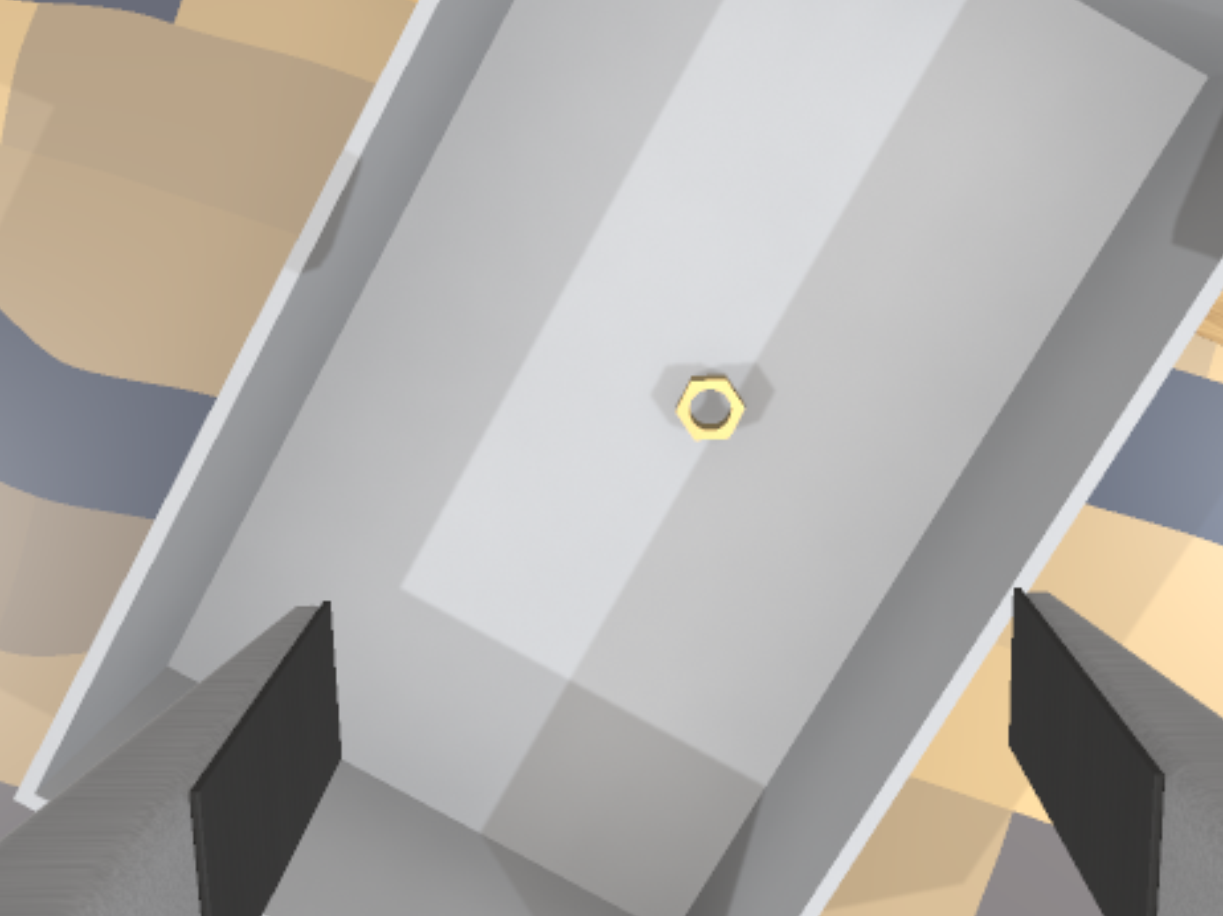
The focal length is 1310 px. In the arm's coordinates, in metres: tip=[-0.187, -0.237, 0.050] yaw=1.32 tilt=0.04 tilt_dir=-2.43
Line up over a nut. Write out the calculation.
Nut: at (726, 422)
Where the gripper would land: (688, 411)
Offset right in the image ~ 0.008 m
Offset up in the image ~ -0.002 m
Image right, in the arm's axes = (cos(yaw), sin(yaw)) = (cos(1.32), sin(1.32)) = (0.248, 0.969)
Image up, in the arm's axes = (-sin(yaw), cos(yaw)) = (-0.969, 0.248)
Move = offset right * image right + offset up * image up = 0.008 * (0.248, 0.969) + (-0.002) * (-0.969, 0.248) = (0.004, 0.007) m
Target = tip + move = (-0.187, -0.237) + (0.004, 0.007) = (-0.183, -0.230) m
Length of the move = sqrt(0.004**2 + 0.007**2) = 0.008 m
Already lined up (within 0.02 m)? 0.008 < 0.02, so yes
